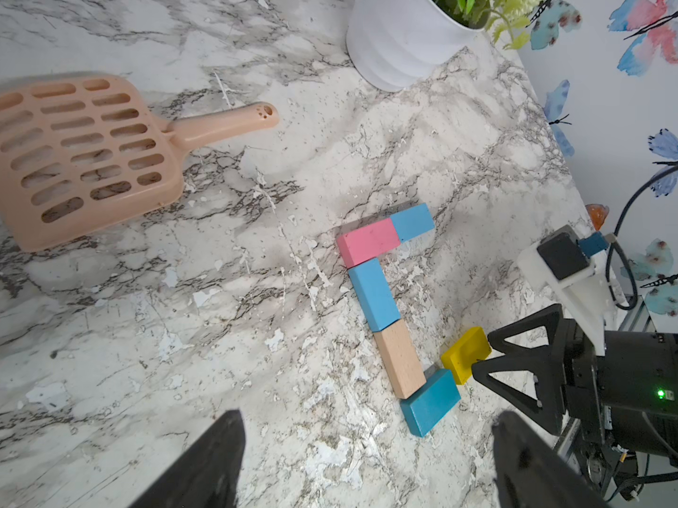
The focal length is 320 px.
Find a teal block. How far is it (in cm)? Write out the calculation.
Location: (432, 403)
Edge pixels: (407, 423), (454, 382)
Span in the image = √((454 - 407)² + (423 - 382)²) = 62 px
Actual span ≈ 6.1 cm
Distance from the camera = focal length × actual span / span in the image = 320 × 6.1 / 62 = 31.5 cm
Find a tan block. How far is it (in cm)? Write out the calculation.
Location: (399, 359)
Edge pixels: (384, 365), (417, 353)
Span in the image = √((417 - 384)² + (365 - 353)²) = 35 px
Actual span ≈ 3.3 cm
Distance from the camera = focal length × actual span / span in the image = 320 × 3.3 / 35 = 30.2 cm
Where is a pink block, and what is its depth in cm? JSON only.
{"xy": [368, 246], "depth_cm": 29.8}
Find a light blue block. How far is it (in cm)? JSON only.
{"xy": [373, 292], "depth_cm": 28.8}
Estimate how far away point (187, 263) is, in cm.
22.8
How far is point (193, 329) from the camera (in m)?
0.220
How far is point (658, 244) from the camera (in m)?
0.619
